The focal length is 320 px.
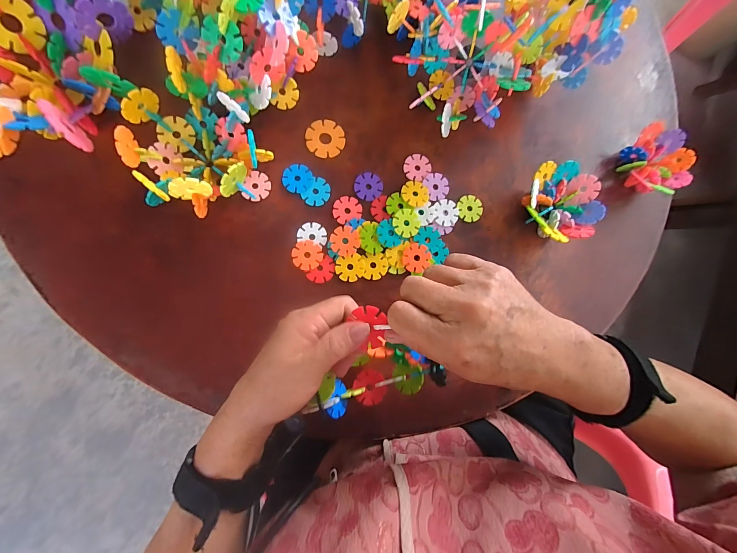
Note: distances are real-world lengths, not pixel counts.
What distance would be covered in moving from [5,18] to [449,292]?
0.44 meters

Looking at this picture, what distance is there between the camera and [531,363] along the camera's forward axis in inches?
7.87

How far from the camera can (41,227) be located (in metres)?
0.31

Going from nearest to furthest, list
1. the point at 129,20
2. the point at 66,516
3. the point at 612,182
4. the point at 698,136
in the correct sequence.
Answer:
1. the point at 129,20
2. the point at 612,182
3. the point at 66,516
4. the point at 698,136

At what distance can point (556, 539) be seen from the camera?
0.19 meters

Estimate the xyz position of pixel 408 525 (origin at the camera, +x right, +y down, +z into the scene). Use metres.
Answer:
(0.025, 0.155, 0.202)

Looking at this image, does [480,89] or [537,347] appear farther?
[480,89]

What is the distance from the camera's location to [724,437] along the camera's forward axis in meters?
0.22

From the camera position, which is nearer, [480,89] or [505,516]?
[505,516]

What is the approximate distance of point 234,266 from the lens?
1.100 feet

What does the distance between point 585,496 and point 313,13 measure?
47.4cm

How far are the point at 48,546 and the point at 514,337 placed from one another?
3.655 feet

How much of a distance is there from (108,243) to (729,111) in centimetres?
167.6

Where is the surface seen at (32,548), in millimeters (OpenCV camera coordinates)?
(-748, 605, 719)

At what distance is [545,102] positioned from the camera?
405mm

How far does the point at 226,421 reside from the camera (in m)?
0.22

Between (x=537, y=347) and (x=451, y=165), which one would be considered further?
(x=451, y=165)

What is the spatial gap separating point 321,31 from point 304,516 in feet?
1.43

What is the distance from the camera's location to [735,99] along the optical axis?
1.03 meters

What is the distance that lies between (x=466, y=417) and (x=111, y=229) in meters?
0.41

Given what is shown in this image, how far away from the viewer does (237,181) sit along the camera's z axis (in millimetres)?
287

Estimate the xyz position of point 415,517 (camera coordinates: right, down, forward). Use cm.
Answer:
(3.0, 15.5, 20.8)

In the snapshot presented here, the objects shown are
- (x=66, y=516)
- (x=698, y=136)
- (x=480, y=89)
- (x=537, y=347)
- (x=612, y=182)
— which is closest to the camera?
(x=537, y=347)
